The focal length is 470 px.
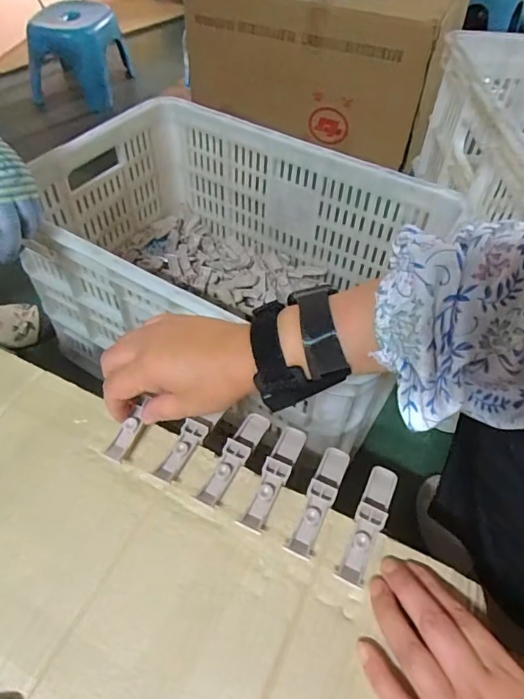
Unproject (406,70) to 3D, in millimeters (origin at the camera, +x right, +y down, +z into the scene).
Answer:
(322, -619, 1044)

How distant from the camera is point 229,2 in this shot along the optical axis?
106.8 cm

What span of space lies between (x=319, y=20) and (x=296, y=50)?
8.0 centimetres

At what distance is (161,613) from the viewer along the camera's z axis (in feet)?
1.012

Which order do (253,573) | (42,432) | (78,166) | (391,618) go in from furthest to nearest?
(78,166) > (42,432) > (253,573) > (391,618)

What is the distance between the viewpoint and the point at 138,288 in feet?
1.653

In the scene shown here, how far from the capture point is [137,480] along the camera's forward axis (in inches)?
14.44

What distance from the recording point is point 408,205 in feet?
2.127

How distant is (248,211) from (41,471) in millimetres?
590

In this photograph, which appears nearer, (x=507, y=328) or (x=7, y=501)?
(x=507, y=328)

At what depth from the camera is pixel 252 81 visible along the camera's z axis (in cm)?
121.5

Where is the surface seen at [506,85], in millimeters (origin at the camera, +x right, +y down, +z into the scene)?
(403, -434, 774)

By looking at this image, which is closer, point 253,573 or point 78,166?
point 253,573

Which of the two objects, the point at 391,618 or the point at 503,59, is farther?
the point at 503,59

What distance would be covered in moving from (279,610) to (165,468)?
13.2 cm

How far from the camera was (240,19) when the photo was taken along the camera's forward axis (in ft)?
3.546

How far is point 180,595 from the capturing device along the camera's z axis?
0.316 meters

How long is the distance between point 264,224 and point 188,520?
595 mm

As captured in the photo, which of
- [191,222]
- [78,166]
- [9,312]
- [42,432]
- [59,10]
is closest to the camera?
[42,432]

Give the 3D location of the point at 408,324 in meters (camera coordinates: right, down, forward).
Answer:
(0.088, -0.015, 0.283)

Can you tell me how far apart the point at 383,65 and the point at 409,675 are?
1.137 m

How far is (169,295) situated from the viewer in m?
0.478

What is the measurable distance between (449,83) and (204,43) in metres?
0.729
